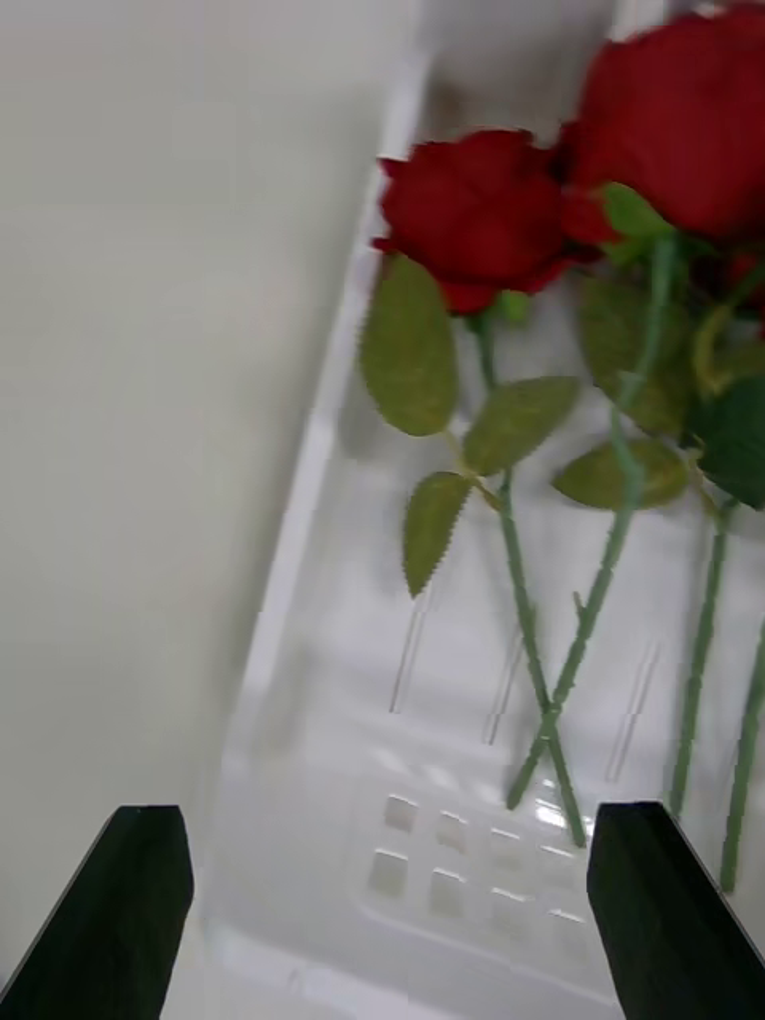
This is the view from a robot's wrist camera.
- the red flowers, width
Report lengths in inches. Digits only.
= 2.5
- Checking: how far is the red flowers from my camera right now in inches? Digits only.
= 8.6
